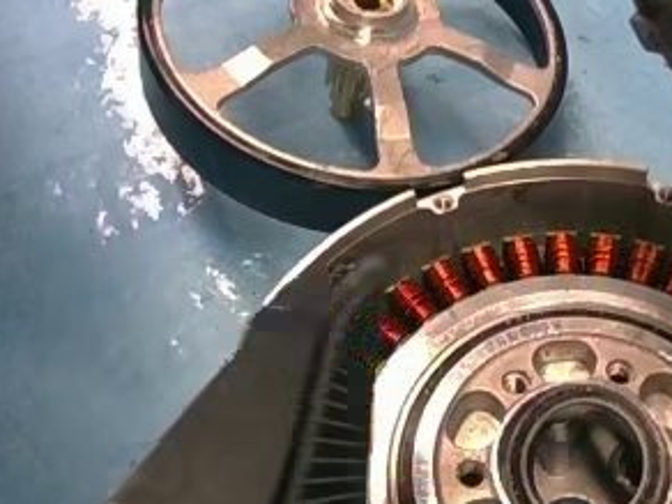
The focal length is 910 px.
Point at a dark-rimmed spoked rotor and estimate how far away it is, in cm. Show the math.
Pixel: (367, 12)
Endpoints: (147, 77), (562, 45)
Size in the image = √((562 - 147)² + (77 - 45)²) = 416 px
True size ≈ 8.3 cm
Depth = focal length · true size / size in the image = 910 · 8.3 / 416 = 18.2 cm
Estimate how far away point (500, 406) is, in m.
0.12
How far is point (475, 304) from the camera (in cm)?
13.5
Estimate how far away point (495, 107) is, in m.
0.21
